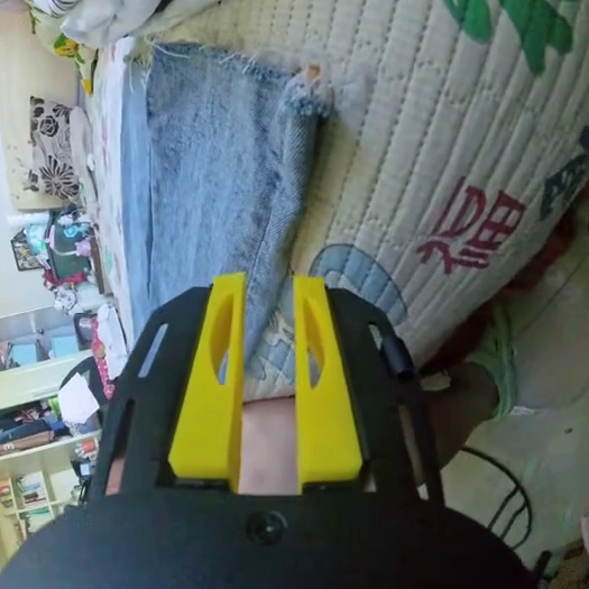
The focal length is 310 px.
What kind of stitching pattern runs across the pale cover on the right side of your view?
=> It has rows of quilted stitching that form ridges across the fabric.
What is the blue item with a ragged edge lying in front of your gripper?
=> A denim garment, likely jeans
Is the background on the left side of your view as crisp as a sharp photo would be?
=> No, it looks somewhat soft and blurry
What's the distance from my viewpoint to the frayed hem seen at (237, 75) in centimeters?
=> 13.8 centimeters
